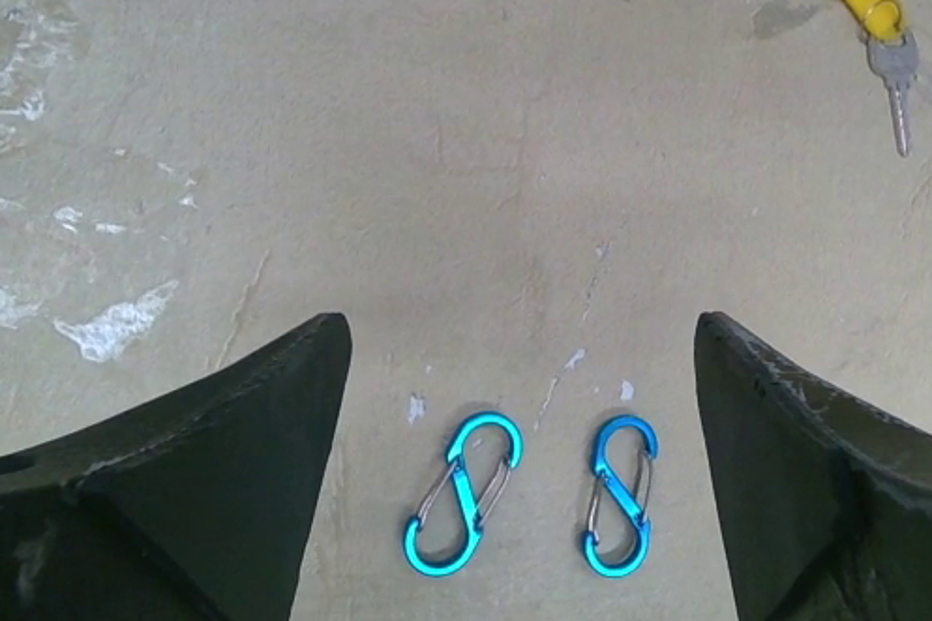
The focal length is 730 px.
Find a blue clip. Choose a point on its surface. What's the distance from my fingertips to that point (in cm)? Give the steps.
Where the fingertips would meet: pixel (520, 330), depth ≈ 14.8 cm
Blue clip: pixel (473, 511), depth ≈ 22.4 cm
Forward = object depth - fingertip depth = 22.4 - 14.8 = 7.6 cm
Right of the fingertips ≈ -1.9 cm
Down from the fingertips ≈ 6.9 cm
Straight-line distance = √(forward² + right² + down²) = √(7.6² + (-1.9)² + 6.9²) = 10.4 cm
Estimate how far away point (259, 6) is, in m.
0.22
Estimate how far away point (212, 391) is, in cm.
9.8
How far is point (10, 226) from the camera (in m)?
0.19
